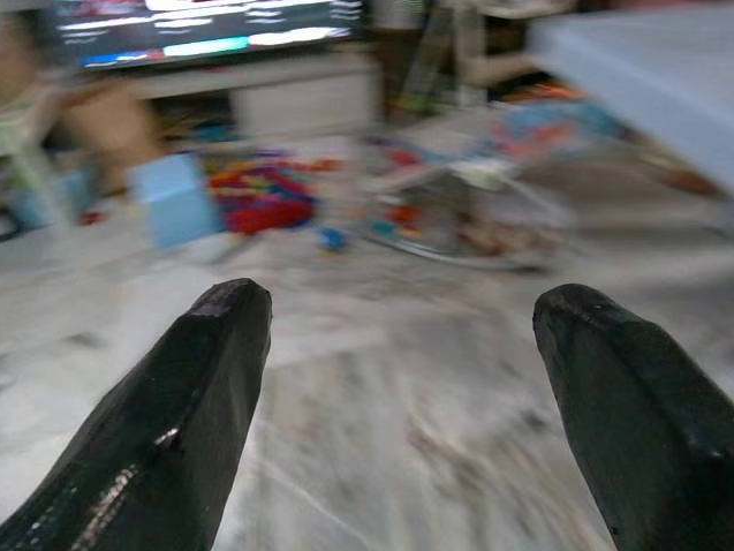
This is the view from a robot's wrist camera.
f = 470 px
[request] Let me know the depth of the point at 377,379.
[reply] 1056 mm.
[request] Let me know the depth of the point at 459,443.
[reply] 931 mm.
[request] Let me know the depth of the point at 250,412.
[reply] 92 mm.
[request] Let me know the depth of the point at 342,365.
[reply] 1095 mm.
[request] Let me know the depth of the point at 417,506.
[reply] 852 mm.
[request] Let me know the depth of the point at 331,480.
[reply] 897 mm.
